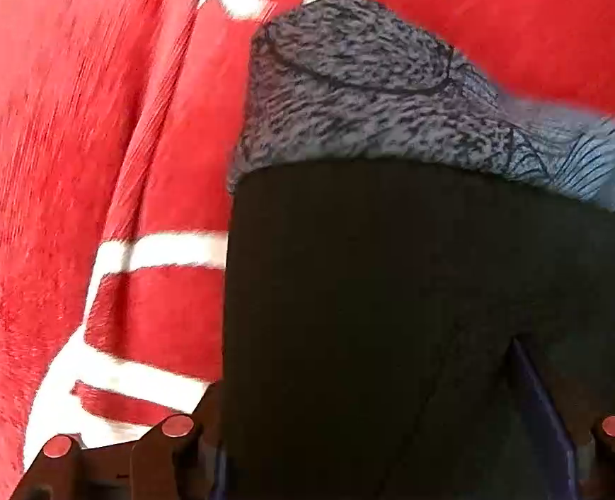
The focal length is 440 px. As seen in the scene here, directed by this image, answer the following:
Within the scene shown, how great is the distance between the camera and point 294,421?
3.78 inches

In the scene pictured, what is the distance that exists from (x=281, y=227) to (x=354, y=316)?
0.028m

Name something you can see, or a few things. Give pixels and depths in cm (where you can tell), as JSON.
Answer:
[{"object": "red plush cover", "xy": [8, 98]}, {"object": "pants", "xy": [468, 296], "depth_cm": 11.4}, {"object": "grey patterned waistband", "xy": [369, 91], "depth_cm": 12.0}]

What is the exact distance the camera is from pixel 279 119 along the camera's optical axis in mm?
121

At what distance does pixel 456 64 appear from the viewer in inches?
5.17

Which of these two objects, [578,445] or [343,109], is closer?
[578,445]

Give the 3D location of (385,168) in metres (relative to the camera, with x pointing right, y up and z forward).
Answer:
(0.020, 0.022, 0.115)

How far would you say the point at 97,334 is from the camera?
171 millimetres

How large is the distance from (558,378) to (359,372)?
0.047 meters

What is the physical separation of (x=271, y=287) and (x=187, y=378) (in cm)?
8.3

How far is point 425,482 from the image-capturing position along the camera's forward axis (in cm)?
9.9

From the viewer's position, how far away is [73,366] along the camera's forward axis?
0.171 metres

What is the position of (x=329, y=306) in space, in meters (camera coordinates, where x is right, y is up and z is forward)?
(0.005, -0.013, 0.104)

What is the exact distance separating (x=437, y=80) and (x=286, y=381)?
3.86 inches

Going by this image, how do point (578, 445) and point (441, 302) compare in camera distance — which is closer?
point (578, 445)

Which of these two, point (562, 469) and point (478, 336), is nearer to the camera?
point (562, 469)

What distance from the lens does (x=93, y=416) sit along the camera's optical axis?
165 millimetres

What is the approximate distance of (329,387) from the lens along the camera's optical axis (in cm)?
9.9
